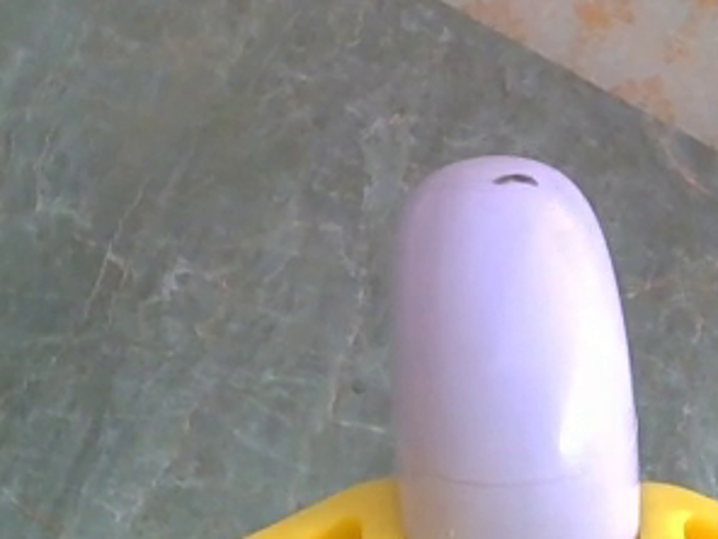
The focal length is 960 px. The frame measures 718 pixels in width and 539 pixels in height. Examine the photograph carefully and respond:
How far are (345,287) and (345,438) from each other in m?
0.089

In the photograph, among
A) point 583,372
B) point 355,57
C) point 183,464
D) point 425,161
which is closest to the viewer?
point 583,372

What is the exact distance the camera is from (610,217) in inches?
23.53

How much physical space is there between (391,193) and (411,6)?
20.8 cm

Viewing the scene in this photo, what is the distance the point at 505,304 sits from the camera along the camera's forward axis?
7.4 centimetres

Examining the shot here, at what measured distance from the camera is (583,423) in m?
0.072

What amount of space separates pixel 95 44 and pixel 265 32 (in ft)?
0.356

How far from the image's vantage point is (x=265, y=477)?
16.59 inches

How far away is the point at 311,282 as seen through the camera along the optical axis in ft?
1.639

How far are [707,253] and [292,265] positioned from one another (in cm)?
27.6

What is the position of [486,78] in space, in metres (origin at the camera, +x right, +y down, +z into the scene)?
(0.090, -0.135, 0.666)

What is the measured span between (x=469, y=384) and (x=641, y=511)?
0.065ft

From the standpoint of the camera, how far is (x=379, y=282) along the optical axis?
1.680 feet

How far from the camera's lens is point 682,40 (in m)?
0.703

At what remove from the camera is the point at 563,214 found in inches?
3.16

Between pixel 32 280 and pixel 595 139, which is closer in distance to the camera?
pixel 32 280

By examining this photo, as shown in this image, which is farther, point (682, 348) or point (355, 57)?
point (355, 57)

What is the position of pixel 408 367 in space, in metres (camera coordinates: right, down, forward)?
(0.004, 0.008, 0.076)

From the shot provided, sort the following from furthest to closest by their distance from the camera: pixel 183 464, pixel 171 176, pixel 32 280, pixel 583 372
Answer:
pixel 171 176, pixel 32 280, pixel 183 464, pixel 583 372

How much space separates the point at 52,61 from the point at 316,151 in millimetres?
155

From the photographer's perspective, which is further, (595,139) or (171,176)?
(595,139)

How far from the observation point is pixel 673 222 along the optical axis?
611 mm

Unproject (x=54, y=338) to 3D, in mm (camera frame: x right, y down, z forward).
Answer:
(-129, 29, 442)
